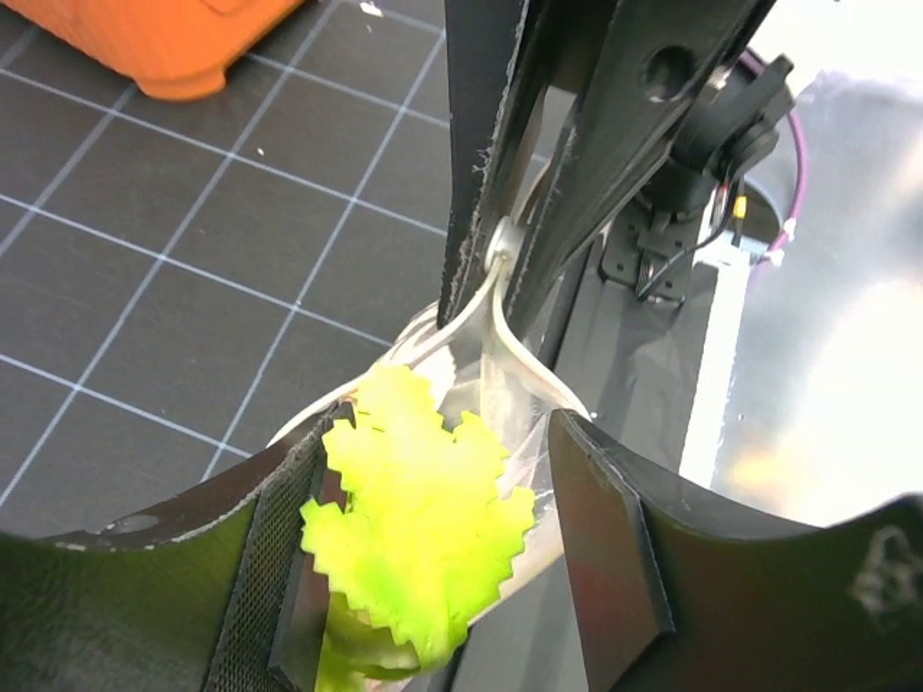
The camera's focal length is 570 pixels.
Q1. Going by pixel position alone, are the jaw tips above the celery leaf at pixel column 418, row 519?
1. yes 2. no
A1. 1

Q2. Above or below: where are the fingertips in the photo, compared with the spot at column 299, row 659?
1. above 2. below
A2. 1

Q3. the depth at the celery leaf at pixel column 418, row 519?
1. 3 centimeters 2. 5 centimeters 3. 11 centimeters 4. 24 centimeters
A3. 3

